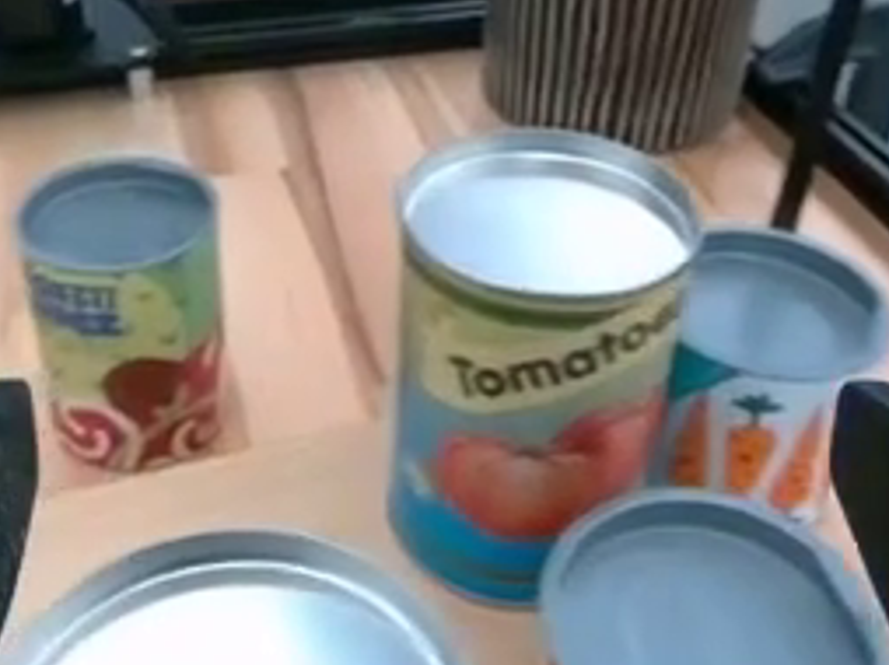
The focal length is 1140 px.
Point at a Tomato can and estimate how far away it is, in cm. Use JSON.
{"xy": [540, 369], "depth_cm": 23.7}
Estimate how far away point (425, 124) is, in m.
0.564
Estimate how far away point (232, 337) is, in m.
0.434
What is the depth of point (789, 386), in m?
0.268
